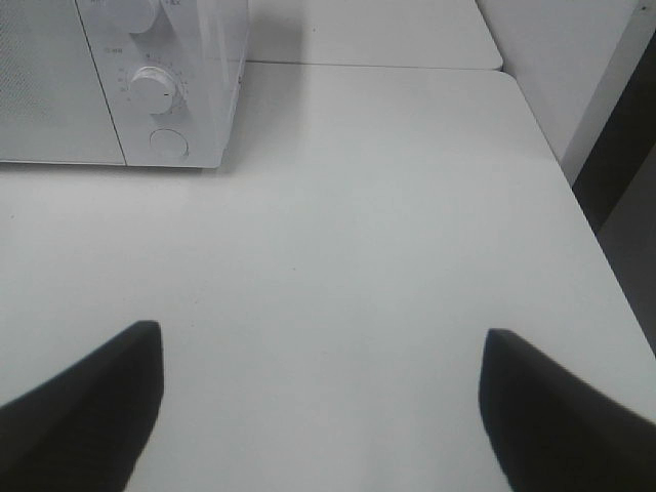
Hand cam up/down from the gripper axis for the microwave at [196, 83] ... Up.
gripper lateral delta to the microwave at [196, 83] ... Left by 107 mm.
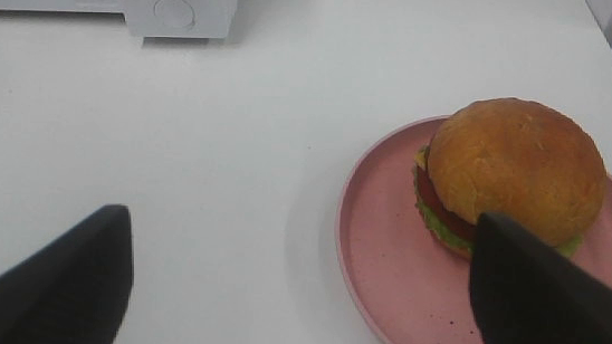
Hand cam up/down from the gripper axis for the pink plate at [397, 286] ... Down.
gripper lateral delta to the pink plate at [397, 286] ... Right by 60 mm.
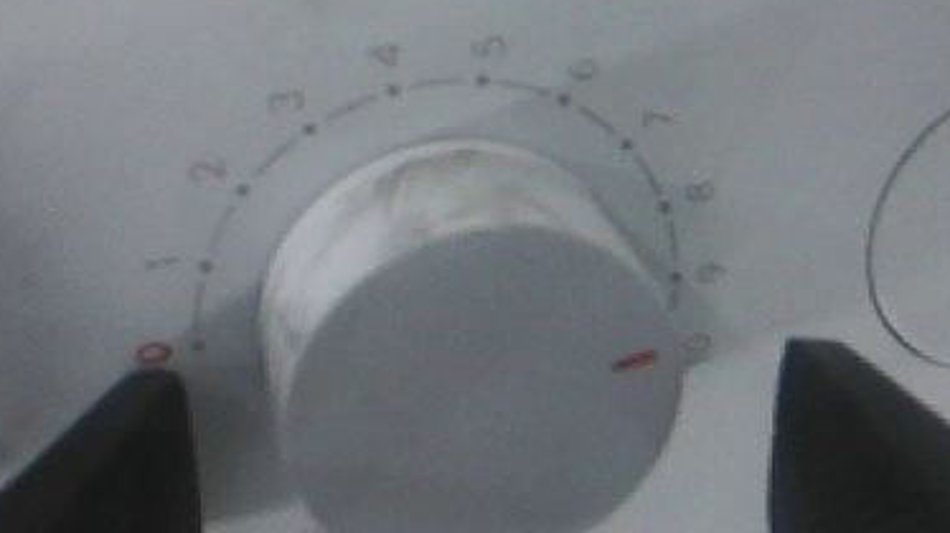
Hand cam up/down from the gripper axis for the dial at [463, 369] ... Up.
